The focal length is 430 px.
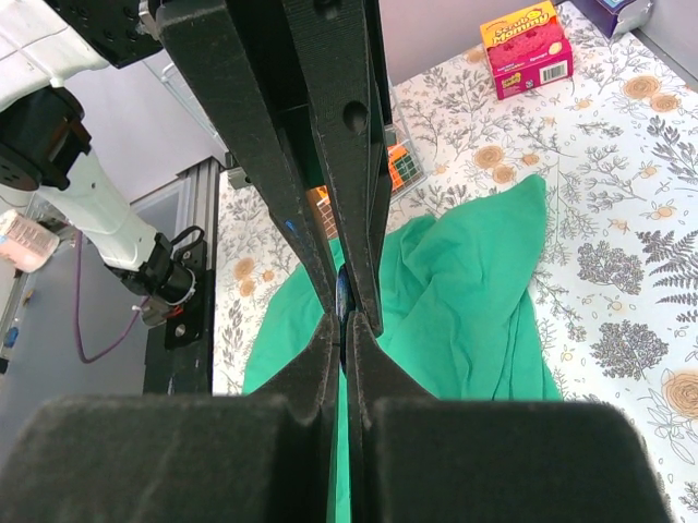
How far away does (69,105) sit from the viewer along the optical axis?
15.82 inches

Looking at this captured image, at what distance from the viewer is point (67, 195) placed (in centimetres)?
44.4

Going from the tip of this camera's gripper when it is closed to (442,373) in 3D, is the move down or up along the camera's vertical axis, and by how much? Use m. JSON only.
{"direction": "down", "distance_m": 0.096}

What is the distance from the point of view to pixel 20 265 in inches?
38.15

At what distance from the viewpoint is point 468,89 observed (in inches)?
26.32

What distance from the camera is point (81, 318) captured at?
813 mm

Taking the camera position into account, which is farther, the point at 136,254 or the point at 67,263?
the point at 67,263

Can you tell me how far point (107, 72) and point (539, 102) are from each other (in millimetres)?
685

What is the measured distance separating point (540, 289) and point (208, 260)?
20.67 inches

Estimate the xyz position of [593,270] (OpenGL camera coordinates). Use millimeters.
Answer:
(262, -5, -456)

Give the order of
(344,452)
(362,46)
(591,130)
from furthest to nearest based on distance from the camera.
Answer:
1. (591,130)
2. (362,46)
3. (344,452)

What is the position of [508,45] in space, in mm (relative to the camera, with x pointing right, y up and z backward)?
(229, 319, -611)

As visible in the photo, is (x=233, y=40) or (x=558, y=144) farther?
(x=558, y=144)

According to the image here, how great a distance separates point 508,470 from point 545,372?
1.457 feet

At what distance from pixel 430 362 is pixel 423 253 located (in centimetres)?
12.9

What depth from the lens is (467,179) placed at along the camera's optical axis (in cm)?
58.6

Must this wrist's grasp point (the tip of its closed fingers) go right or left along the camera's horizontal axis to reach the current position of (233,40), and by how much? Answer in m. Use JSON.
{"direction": "left", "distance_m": 0.026}

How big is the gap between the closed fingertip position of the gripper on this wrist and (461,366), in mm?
335

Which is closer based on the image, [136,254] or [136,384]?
[136,254]

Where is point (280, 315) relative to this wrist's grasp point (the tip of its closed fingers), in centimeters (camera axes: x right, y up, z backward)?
(-9.3, -4.8, -44.1)

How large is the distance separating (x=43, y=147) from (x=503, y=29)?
0.613m

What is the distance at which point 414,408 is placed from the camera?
34mm

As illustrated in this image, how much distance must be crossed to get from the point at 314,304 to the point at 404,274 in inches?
5.01

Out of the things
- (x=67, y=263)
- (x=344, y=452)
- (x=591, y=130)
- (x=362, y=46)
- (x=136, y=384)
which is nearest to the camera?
(x=344, y=452)

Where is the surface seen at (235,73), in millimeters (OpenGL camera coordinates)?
(-28, 48, -106)

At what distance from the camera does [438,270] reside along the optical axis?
507 mm

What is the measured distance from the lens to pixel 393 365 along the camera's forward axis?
97 millimetres
